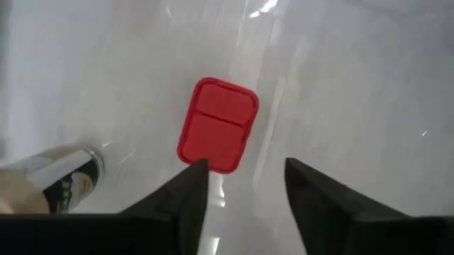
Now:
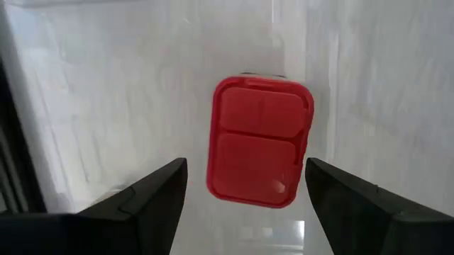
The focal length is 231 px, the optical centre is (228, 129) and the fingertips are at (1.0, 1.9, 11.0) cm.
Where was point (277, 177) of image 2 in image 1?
[228, 150]
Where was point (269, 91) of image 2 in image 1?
[232, 91]
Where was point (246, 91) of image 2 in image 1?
[218, 88]
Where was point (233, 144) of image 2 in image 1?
[203, 123]
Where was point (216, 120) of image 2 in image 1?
[194, 104]
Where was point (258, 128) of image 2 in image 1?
[221, 114]
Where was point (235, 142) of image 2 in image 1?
[205, 122]
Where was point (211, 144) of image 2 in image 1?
[187, 121]
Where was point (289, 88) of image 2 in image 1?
[245, 92]
